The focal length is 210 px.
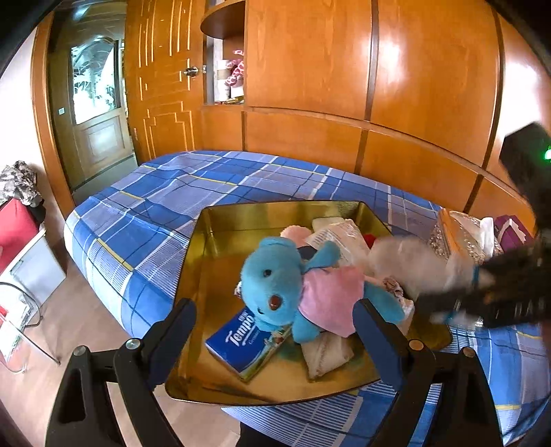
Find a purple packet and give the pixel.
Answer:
(513,230)

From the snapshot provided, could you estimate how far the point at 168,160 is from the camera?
0.66m

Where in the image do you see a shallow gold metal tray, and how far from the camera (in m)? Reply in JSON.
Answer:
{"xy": [220, 261], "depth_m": 0.303}

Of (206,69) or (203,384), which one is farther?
(206,69)

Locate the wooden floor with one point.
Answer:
[86,330]

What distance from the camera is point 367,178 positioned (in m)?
0.54

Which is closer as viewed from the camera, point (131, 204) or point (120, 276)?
point (120, 276)

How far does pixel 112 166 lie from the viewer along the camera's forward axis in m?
2.44

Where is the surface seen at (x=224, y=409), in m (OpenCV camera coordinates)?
(-0.055, 0.189, 0.175)

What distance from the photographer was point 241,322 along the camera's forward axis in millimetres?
192

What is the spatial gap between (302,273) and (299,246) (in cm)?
10.3

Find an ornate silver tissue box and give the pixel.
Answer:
[458, 237]

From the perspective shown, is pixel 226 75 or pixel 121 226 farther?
pixel 226 75

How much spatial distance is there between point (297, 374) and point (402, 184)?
0.57m

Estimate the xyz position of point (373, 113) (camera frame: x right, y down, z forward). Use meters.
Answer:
(0.266, -0.339, 0.445)

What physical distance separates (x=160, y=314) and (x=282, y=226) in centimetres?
23.8

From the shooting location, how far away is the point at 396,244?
0.15 metres

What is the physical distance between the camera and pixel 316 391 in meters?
0.17

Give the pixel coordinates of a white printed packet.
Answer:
(338,237)

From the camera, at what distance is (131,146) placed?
264.5cm

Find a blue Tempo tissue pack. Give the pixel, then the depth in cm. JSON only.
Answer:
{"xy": [241, 340], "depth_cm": 17.7}

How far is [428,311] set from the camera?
0.375ft

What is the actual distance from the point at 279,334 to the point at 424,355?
0.15 m
